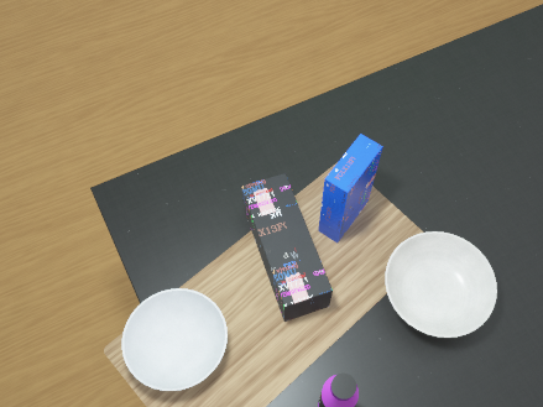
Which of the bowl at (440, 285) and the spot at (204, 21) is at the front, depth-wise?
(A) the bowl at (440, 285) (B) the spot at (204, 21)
A
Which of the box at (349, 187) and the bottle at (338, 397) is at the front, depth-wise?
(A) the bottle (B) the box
A
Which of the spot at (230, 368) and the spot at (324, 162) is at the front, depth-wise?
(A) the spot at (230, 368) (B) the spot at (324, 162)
A
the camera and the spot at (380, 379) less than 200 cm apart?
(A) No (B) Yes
B
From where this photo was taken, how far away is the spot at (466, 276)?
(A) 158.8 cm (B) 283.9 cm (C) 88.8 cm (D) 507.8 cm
C
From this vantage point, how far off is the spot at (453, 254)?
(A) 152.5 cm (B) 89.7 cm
B
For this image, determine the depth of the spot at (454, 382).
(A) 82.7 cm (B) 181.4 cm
A
